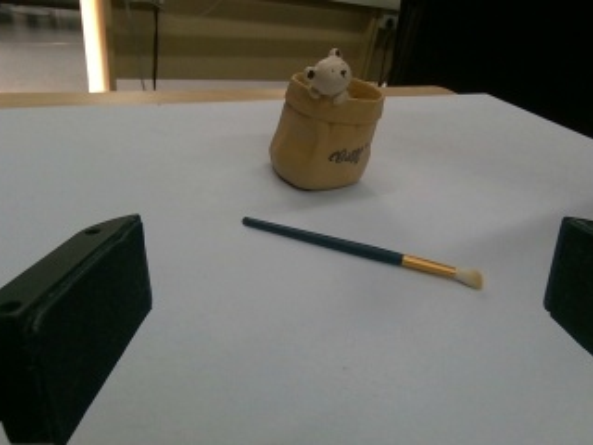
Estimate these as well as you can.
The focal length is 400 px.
**Farther one, the spot at (354, 327) or the spot at (52, 160)?**
The spot at (52, 160)

**Farther one, the spot at (39, 228) or the spot at (71, 123)?**
The spot at (71, 123)

**Farther one, the spot at (39, 414) or the spot at (304, 308)?**
The spot at (304, 308)

